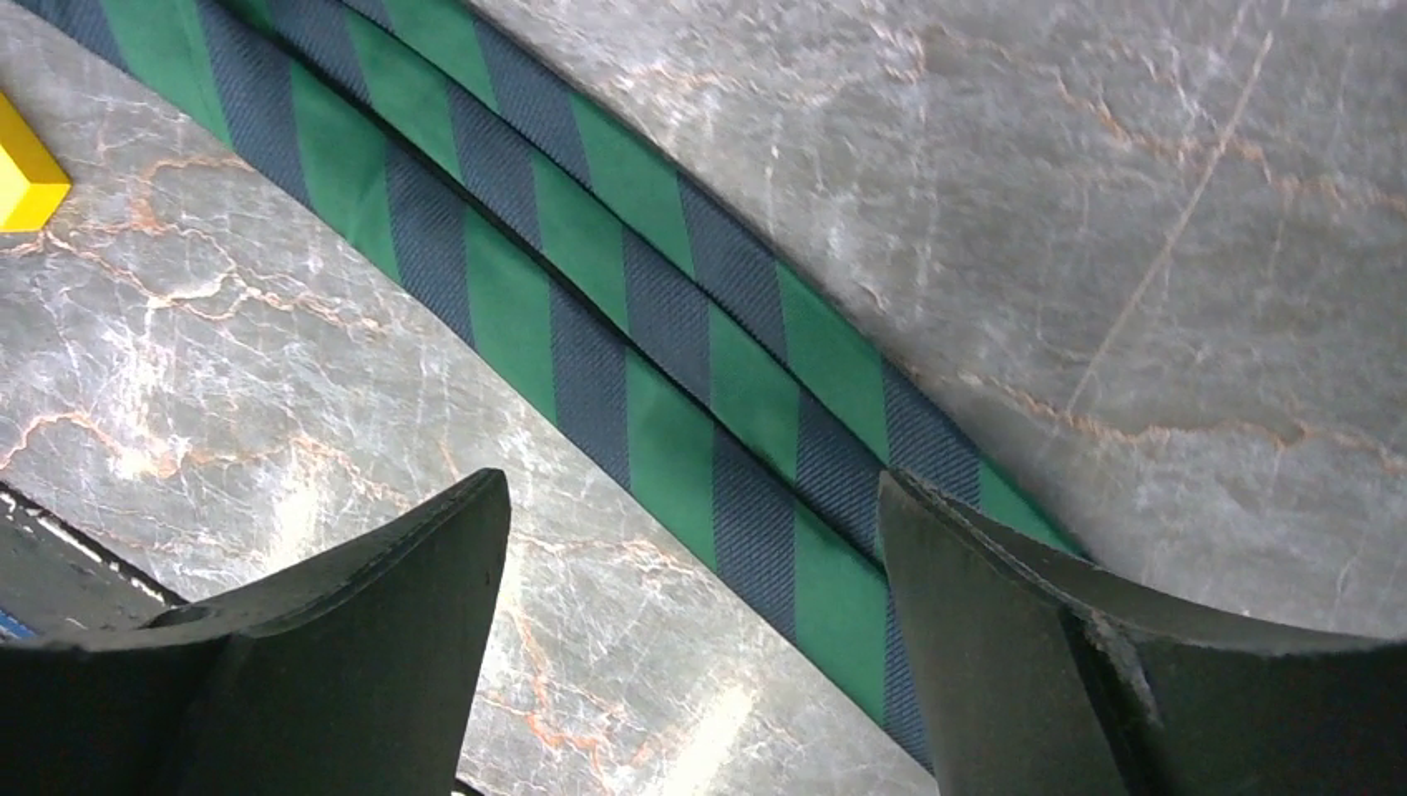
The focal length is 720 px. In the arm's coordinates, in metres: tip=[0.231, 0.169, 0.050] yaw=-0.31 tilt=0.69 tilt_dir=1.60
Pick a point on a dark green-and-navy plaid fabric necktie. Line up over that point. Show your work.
Dark green-and-navy plaid fabric necktie: pixel (613, 291)
Spot straight below the gripper: (732, 432)
Offset right in the picture ≈ -0.032 m
Offset up in the picture ≈ 0.036 m
Picture right, in the arm's axes = (cos(yaw), sin(yaw)) = (cos(-0.31), sin(-0.31)) = (0.952, -0.305)
Picture up, in the arm's axes = (-sin(yaw), cos(yaw)) = (0.305, 0.952)
Move = offset right × picture right + offset up × picture up = -0.032 × (0.952, -0.305) + 0.036 × (0.305, 0.952) = (-0.019, 0.044) m
Target = tip + move = (0.231, 0.169) + (-0.019, 0.044) = (0.212, 0.213) m
Length of the move = √((-0.019)² + 0.044²) = 0.048 m
Lined up before the move (within 0.02 m)? 0.048 ≥ 0.02, so no
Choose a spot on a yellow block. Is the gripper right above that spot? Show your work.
Yellow block: pixel (42, 181)
Spot straight below the gripper: (732, 432)
Offset right in the picture ≈ -0.221 m
Offset up in the picture ≈ 0.066 m
Picture right, in the arm's axes = (cos(yaw), sin(yaw)) = (cos(-0.31), sin(-0.31)) = (0.952, -0.305)
Picture up, in the arm's axes = (-sin(yaw), cos(yaw)) = (0.305, 0.952)
Move = offset right × picture right + offset up × picture up = -0.221 × (0.952, -0.305) + 0.066 × (0.305, 0.952) = (-0.190, 0.130) m
Target = tip + move = (0.231, 0.169) + (-0.190, 0.130) = (0.041, 0.299) m
Length of the move = √((-0.190)² + 0.130²) = 0.230 m
Lined up (within 0.02 m)? 0.230 ≥ 0.02, so no
